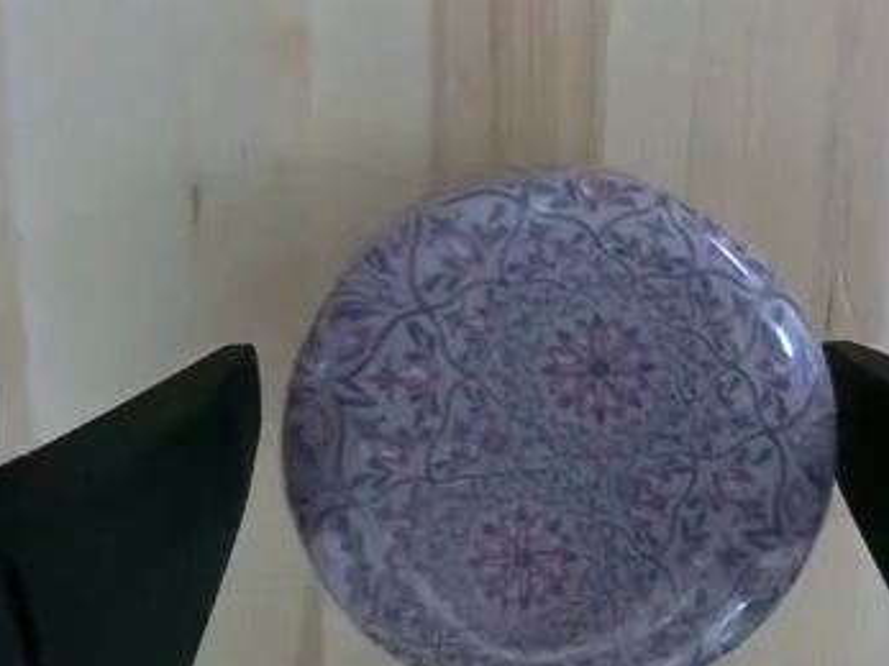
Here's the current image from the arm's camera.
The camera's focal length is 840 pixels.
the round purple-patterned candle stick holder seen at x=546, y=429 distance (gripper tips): 0.02 metres
